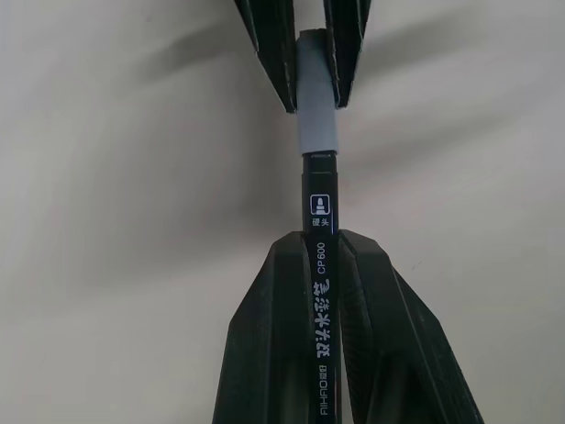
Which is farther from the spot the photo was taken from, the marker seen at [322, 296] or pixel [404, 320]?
marker seen at [322, 296]

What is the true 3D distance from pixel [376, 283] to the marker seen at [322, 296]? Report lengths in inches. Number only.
0.8

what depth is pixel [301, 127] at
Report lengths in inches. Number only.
3.8

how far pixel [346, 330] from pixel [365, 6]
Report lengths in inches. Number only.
2.9

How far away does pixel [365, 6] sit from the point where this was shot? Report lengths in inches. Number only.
3.2

